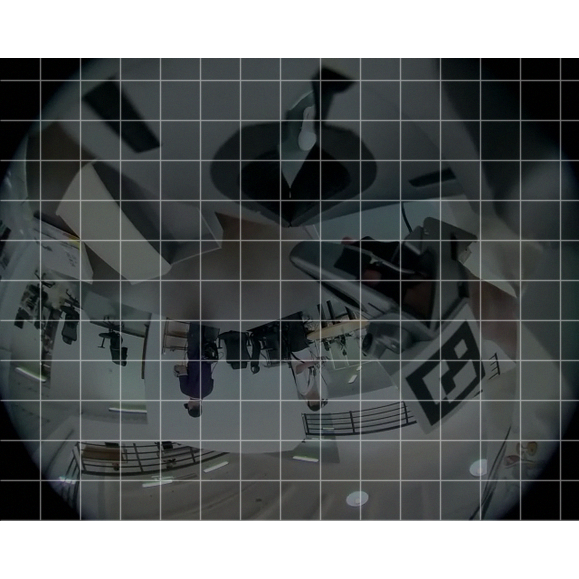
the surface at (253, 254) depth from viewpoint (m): 0.4
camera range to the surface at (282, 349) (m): 2.9
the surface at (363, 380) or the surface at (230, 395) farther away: surface at (363, 380)
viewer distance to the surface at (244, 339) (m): 2.6
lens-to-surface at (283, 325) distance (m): 3.3
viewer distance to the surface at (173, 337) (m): 1.8
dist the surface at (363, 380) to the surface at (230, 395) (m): 3.6
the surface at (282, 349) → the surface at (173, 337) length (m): 2.2
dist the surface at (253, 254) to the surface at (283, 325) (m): 3.1
